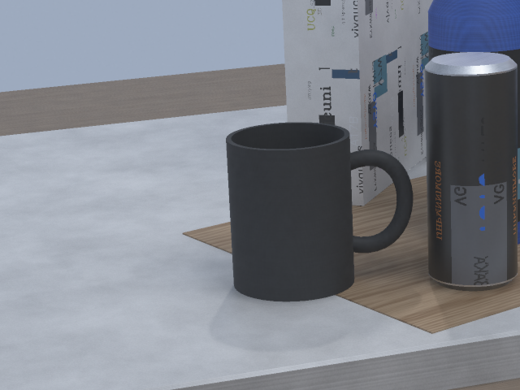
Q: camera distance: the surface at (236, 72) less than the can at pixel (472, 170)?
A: No
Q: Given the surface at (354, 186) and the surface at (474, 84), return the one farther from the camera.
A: The surface at (354, 186)
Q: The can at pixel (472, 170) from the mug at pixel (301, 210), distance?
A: Around 10.0 cm
